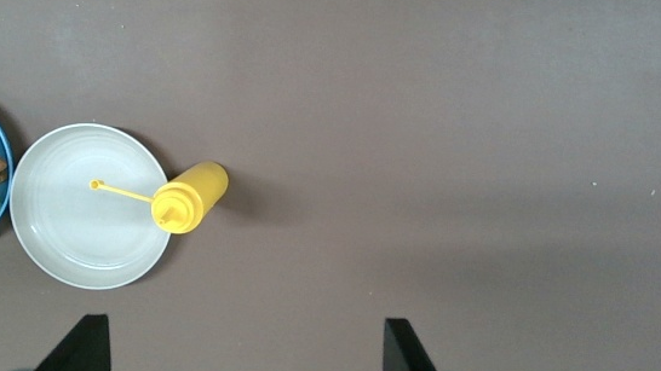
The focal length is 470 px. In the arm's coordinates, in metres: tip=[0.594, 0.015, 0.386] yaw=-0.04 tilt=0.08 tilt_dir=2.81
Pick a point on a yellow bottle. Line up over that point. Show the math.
Yellow bottle: pixel (183, 201)
Going straight down, the gripper lands at: (294, 178)
Offset right in the picture ~ -0.090 m
Offset up in the picture ~ 0.001 m
Picture right, in the arm's axes = (cos(yaw), sin(yaw)) = (cos(-0.04), sin(-0.04)) = (0.999, -0.040)
Picture up, in the arm's axes = (-sin(yaw), cos(yaw)) = (0.040, 0.999)
Move = offset right * picture right + offset up * picture up = -0.090 * (0.999, -0.040) + 0.001 * (0.040, 0.999) = (-0.090, 0.005) m
Goal = tip + move = (0.594, 0.015) + (-0.090, 0.005) = (0.504, 0.020) m
Distance to move = sqrt((-0.090)**2 + 0.005**2) = 0.090 m
Lined up to begin with (within 0.02 m)? 0.090 >= 0.02, so no
